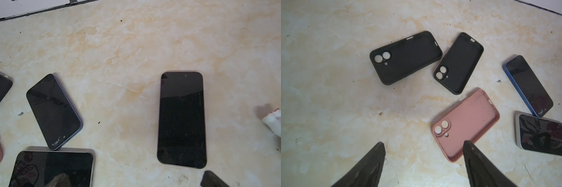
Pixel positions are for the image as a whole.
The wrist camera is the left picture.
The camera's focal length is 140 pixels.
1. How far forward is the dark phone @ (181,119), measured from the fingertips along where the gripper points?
12.0 cm
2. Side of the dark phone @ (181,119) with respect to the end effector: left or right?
right
